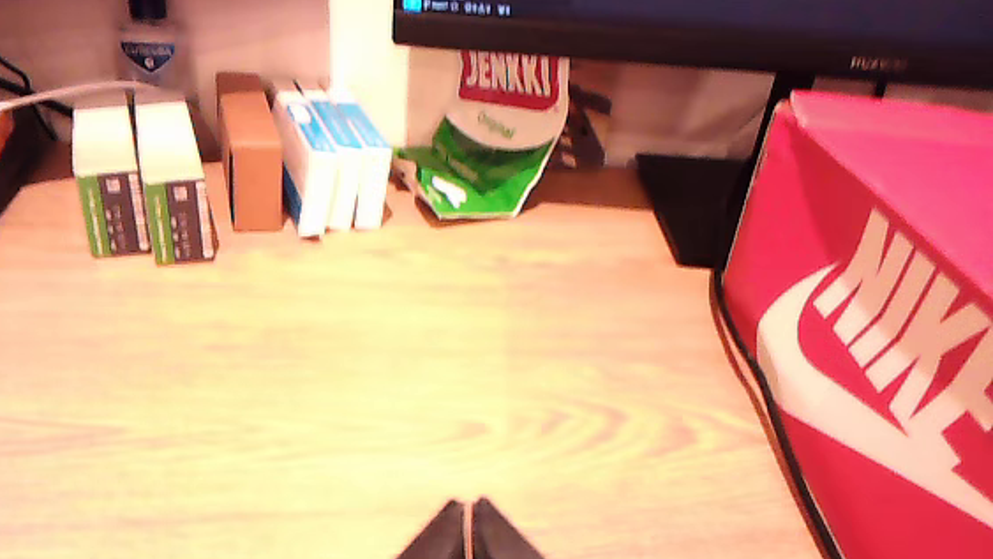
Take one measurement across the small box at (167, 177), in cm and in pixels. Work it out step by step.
Real size ≈ 2.9 cm
Edges: (144, 181), (201, 173)
Size in pixels = √((201 − 144)² + (181 − 173)²) = 58 px
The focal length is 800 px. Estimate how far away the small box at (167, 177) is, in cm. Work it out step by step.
Depth = focal length × real size ÷ size in pixels = 800 × 2.9 ÷ 58 = 40.0 cm
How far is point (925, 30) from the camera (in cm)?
44.5
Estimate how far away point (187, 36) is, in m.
0.550
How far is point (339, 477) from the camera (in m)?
0.308
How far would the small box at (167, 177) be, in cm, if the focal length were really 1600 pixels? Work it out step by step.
Depth = focal length × real size ÷ size in pixels = 1600 × 2.9 ÷ 58 = 80.0 cm
